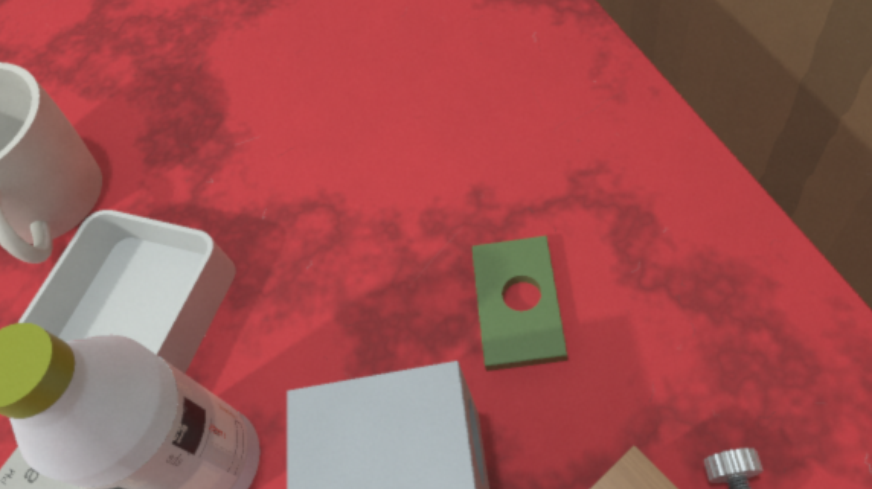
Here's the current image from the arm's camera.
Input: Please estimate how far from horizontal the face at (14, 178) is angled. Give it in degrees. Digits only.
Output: 86
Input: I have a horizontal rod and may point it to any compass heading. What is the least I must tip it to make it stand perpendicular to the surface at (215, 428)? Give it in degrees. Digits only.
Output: 0
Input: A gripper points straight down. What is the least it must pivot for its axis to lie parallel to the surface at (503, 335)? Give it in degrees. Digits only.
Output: 90
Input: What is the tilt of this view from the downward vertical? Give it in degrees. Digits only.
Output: 31
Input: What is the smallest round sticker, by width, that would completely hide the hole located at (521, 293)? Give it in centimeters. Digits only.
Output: 2.2
